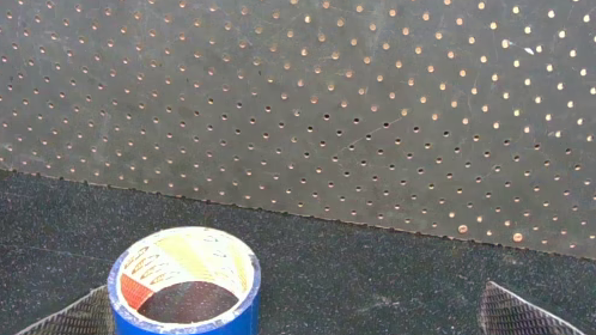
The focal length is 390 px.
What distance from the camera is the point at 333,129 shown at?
343mm

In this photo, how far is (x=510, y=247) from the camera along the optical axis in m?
0.372

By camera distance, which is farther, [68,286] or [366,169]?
[366,169]

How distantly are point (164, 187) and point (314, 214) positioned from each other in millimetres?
152

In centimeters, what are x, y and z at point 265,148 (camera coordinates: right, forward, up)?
(-3.0, 36.0, 1.7)

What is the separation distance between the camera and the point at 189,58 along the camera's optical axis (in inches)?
13.09

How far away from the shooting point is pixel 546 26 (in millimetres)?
288

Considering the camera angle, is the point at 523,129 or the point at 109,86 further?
the point at 109,86

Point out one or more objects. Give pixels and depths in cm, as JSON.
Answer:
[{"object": "blue tape roll", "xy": [186, 303], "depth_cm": 28.2}]

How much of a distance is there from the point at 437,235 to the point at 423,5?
208 mm

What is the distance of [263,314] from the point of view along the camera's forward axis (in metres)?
0.280

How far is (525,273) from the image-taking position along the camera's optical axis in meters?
0.343

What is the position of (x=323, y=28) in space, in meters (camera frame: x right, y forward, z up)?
(0.020, 0.308, 0.109)

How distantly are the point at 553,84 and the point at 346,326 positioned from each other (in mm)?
244

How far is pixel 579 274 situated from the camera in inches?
13.72

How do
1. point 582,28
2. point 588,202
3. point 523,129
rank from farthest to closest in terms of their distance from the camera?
point 588,202
point 523,129
point 582,28

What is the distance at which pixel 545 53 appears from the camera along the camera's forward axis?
0.295m

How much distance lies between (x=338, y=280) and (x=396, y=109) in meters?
0.149
